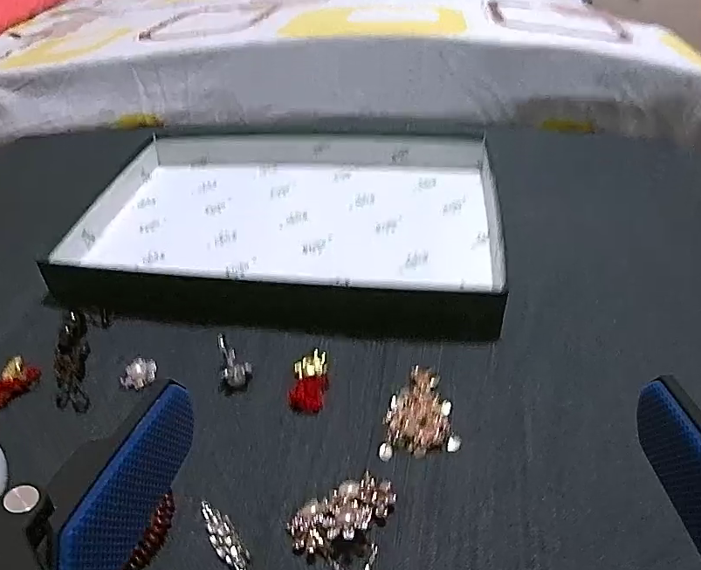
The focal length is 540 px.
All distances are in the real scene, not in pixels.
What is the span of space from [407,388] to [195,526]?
137mm

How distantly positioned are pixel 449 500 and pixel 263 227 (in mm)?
263

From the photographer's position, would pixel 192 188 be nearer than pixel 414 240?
No

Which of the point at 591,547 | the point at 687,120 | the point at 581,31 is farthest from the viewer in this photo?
the point at 581,31

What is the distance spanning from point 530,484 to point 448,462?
0.042m

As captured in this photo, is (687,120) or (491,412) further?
(687,120)

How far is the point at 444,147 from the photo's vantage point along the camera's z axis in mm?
466

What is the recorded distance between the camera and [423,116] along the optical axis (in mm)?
633

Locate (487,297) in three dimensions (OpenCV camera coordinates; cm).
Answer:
(7.8, 0.8, 30.3)

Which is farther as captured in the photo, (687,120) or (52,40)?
(52,40)

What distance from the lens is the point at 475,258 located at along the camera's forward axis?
0.376 m

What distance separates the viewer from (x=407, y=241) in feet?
1.305

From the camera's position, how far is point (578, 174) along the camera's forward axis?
0.487 metres

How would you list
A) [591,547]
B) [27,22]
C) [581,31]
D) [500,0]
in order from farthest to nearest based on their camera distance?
[27,22], [500,0], [581,31], [591,547]

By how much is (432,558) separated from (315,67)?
57.6cm

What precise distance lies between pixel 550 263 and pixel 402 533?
0.232 meters

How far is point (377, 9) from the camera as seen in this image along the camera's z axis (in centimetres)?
76.0

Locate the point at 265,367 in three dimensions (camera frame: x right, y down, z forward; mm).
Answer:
(-50, 49, 314)

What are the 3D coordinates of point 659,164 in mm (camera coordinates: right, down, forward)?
(329, -125, 498)

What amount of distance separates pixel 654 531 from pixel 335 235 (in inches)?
11.78

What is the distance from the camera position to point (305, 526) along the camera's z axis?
0.230 metres

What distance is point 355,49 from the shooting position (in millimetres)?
615

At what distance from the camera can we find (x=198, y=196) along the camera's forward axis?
467 millimetres
